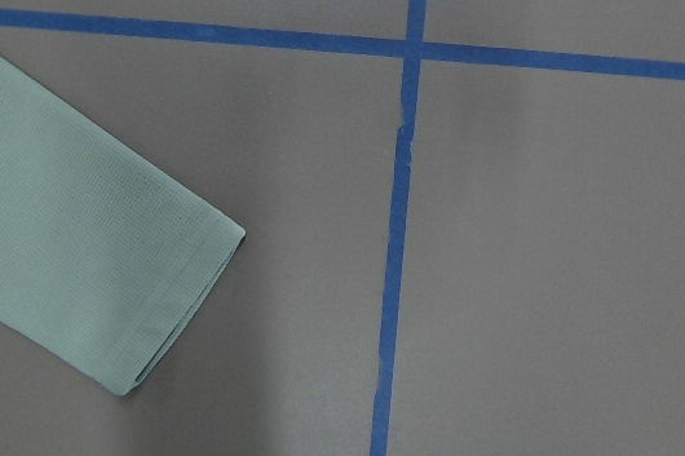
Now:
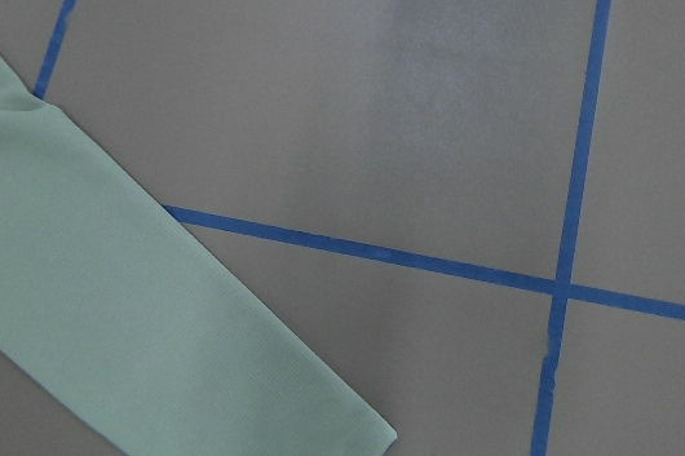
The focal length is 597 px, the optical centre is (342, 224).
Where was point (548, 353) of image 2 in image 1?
[402, 123]
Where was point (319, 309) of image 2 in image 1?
[141, 106]
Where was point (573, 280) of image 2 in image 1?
[425, 39]
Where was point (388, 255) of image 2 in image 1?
[212, 33]
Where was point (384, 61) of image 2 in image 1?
out of view
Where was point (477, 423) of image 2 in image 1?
[330, 208]
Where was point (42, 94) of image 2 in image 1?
out of view
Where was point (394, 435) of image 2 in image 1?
[242, 233]
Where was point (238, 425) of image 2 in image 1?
[68, 246]
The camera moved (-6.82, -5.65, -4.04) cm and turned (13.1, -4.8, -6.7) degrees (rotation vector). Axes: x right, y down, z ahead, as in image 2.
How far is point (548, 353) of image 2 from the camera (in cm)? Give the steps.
Same point in image 1: (402, 123)
Lens distortion: small
Corrected for the turn = (402, 123) rotated by (-13.1, 4.8, 6.7) degrees = (456, 271)
Shift in x = 456 − 548 = -92 px
Pixels from centre = 456 − 342 = 114 px
Depth = (focal length × move right − pixels from centre × move ahead) / shift = (597 × (-6.82) − 114 × (-4.04)) / (-92) = (-4071.54 − (-460.56)) / (-92) = -3610.98 / (-92) = 39.2 cm
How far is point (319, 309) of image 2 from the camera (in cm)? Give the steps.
Same point in image 1: (141, 106)
Lens distortion: small
Corrected for the turn = (141, 106) rotated by (-13.1, 4.8, 6.7) degrees = (206, 226)
Shift in x = 206 − 319 = -113 px
Pixels from centre = 206 − 342 = -136 px
Depth = (focal length × move right − pixels from centre × move ahead) / shift = (597 × (-6.82) − (-136) × (-4.04)) / (-113) = (-4071.54 − 549.44) / (-113) = -4620.98 / (-113) = 40.9 cm
